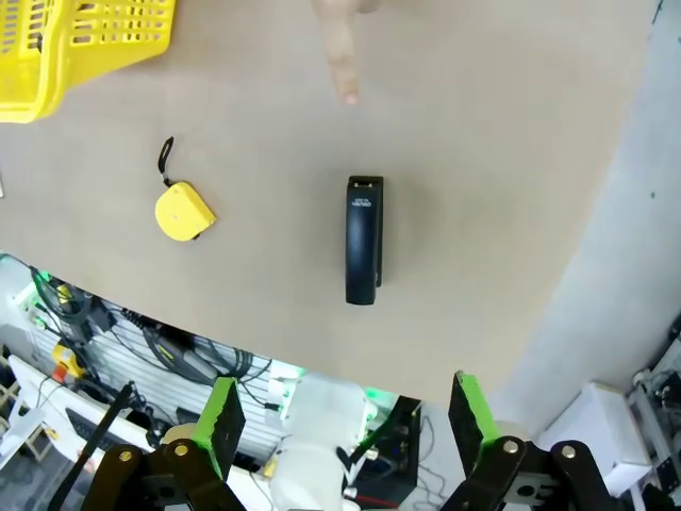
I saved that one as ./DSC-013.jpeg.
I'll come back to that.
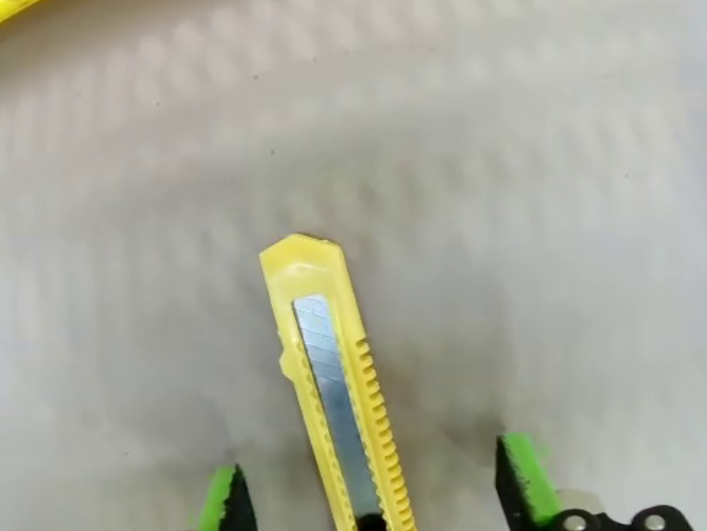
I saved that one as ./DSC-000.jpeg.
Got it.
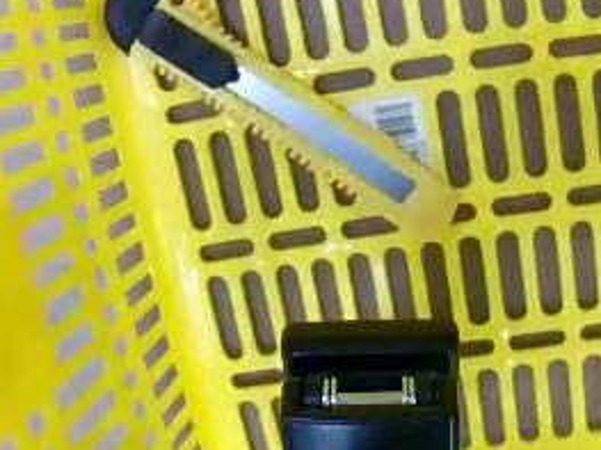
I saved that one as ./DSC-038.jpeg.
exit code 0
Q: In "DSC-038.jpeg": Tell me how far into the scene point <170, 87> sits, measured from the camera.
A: 30.1cm.
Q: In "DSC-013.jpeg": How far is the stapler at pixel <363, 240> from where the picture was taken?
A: 34.2cm.
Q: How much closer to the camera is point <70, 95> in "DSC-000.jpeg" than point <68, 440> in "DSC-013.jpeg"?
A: 90.6cm.
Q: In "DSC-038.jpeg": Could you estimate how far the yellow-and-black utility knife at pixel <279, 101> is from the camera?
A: 28.0cm.
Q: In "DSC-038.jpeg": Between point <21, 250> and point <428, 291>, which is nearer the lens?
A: Point <21, 250>.
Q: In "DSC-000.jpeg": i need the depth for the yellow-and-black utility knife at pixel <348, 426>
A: 14.3cm.
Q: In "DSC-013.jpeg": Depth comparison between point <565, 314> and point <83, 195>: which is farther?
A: Point <565, 314>.
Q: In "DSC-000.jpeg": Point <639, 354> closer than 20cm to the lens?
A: Yes.
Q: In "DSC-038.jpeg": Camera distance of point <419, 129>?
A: 28.9cm.
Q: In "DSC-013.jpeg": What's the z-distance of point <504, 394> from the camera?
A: 161.0cm.
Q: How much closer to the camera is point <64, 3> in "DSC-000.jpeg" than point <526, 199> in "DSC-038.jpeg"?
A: 15.7cm.
